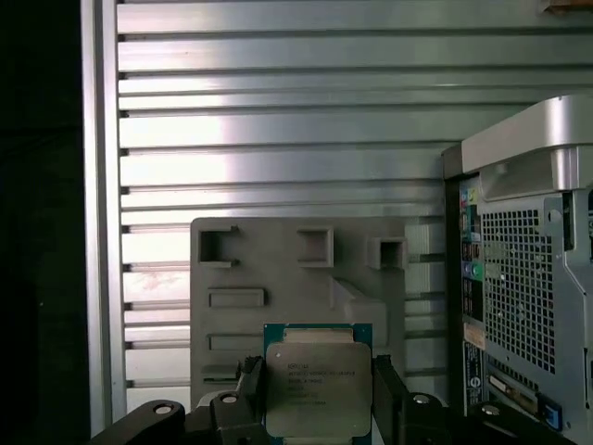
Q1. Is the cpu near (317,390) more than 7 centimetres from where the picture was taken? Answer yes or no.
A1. Yes.

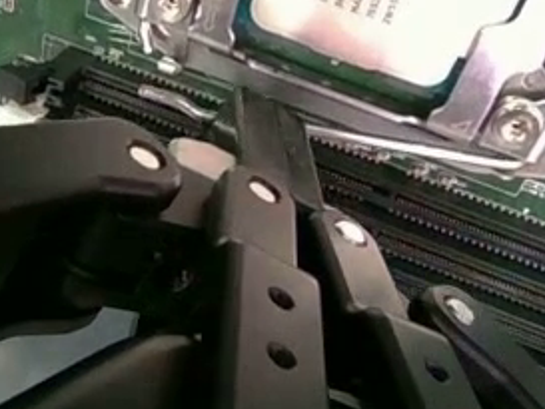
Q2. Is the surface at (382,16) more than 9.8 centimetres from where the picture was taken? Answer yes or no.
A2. Yes.

